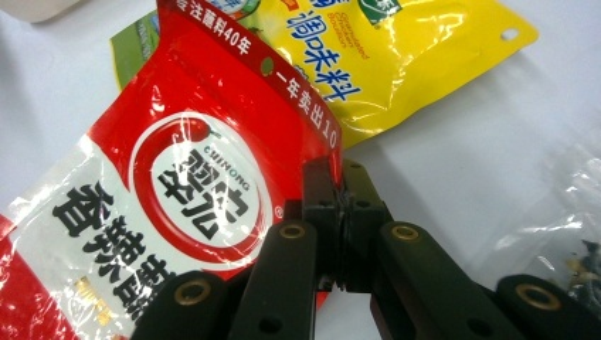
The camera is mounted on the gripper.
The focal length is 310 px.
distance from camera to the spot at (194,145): 14.9 centimeters
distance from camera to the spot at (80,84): 20.2 centimeters
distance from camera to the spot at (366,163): 15.8 centimeters
